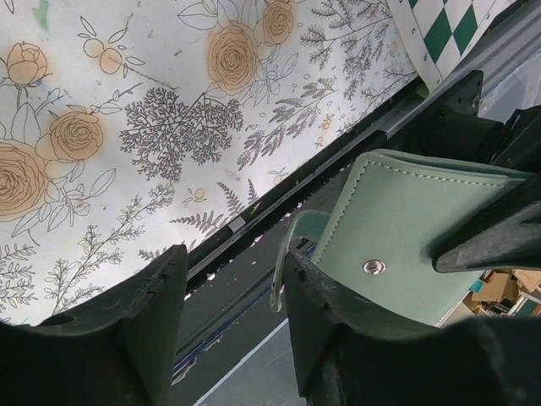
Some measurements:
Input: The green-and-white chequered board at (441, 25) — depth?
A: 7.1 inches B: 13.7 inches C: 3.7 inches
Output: B
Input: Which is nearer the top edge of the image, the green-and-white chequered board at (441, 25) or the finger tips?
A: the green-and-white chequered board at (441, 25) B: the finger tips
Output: A
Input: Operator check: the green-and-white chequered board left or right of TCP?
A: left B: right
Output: B
